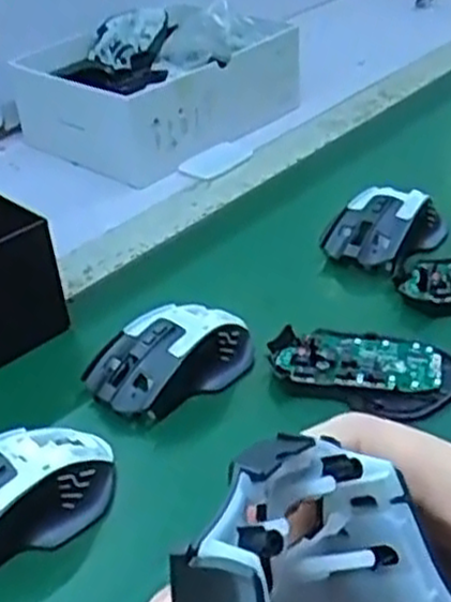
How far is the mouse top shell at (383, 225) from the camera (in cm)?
61.6
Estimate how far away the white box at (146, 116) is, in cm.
84.9
